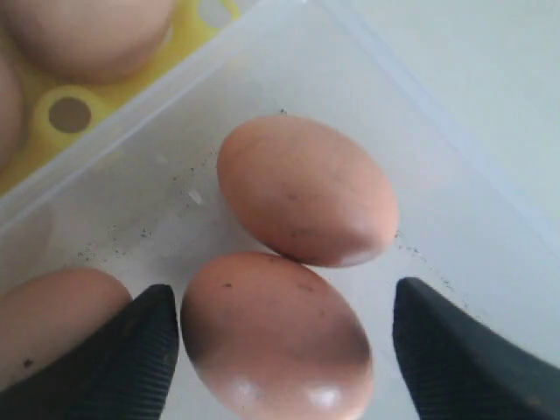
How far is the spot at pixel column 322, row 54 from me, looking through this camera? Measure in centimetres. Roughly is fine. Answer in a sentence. Relative to the camera, the spot at pixel column 322, row 54 sits at a depth of 17 cm.
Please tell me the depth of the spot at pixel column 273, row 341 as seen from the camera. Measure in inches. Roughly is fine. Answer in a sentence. The spot at pixel column 273, row 341 is at a depth of 4 in.
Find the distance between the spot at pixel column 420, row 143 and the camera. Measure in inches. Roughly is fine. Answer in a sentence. The spot at pixel column 420, row 143 appears at a camera distance of 7 in.
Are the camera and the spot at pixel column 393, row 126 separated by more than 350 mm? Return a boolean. False
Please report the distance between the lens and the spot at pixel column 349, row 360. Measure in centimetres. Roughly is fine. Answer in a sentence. The estimated depth of the spot at pixel column 349, row 360 from the camera is 10 cm.
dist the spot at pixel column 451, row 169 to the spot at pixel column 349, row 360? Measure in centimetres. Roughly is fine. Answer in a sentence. From the spot at pixel column 451, row 169 to the spot at pixel column 349, row 360 it is 11 cm.
